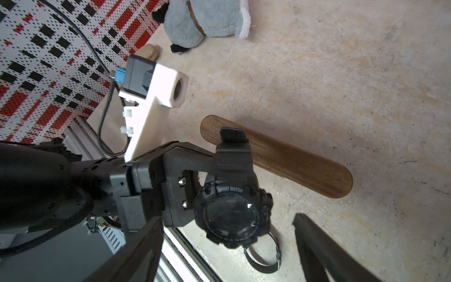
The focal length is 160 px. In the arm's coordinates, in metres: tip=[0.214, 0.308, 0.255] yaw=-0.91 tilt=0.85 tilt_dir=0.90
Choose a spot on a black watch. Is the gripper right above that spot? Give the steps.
Black watch: at (231, 212)
Going straight down, the gripper lands at: (230, 227)
Offset right in the picture ≈ 0.002 m
Offset up in the picture ≈ 0.009 m
Picture right, in the arm's axes = (cos(yaw), sin(yaw)) = (cos(-0.91), sin(-0.91)) = (0.614, -0.790)
Picture up, in the arm's axes = (-sin(yaw), cos(yaw)) = (0.790, 0.614)
Move = offset right * picture right + offset up * picture up = 0.002 * (0.614, -0.790) + 0.009 * (0.790, 0.614) = (0.008, 0.004) m
Goal = tip + move = (0.214, 0.308) + (0.008, 0.004) = (0.222, 0.312) m
Distance to move = sqrt(0.008^2 + 0.004^2) = 0.009 m
Lined up (within 0.02 m)? 0.009 < 0.02, so yes
